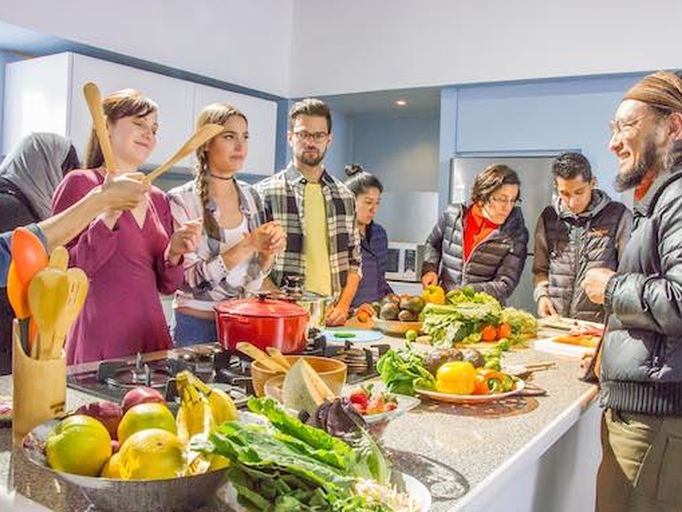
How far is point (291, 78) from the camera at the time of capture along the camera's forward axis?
15.7 feet

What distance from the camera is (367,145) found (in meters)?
5.61

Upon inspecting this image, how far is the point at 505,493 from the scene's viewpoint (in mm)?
1231

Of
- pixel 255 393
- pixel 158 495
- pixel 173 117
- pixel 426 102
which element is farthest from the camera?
pixel 426 102

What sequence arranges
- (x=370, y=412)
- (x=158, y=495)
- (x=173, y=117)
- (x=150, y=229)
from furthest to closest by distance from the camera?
(x=173, y=117), (x=150, y=229), (x=370, y=412), (x=158, y=495)

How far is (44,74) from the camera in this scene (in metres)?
3.52

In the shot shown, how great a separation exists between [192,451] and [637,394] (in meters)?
1.01

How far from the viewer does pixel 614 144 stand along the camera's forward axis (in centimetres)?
154

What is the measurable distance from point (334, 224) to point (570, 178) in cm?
100

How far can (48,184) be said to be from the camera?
2187 millimetres

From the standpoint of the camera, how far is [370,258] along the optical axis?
127 inches

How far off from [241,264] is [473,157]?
7.94ft

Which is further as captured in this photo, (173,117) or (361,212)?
(173,117)

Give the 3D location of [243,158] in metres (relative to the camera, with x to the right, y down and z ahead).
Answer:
(-0.29, -0.29, 2.04)

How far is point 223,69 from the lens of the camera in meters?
4.26

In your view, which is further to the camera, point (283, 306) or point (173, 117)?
point (173, 117)

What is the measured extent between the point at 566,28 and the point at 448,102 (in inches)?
31.7

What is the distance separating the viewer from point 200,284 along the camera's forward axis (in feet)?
6.62

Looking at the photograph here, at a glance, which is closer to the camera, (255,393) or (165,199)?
(255,393)

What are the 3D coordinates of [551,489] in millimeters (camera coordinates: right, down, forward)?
(475, 528, 1523)

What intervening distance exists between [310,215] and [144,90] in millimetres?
1698

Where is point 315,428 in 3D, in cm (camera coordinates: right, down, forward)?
(-3, 22, 88)

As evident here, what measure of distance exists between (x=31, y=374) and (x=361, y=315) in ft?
4.46
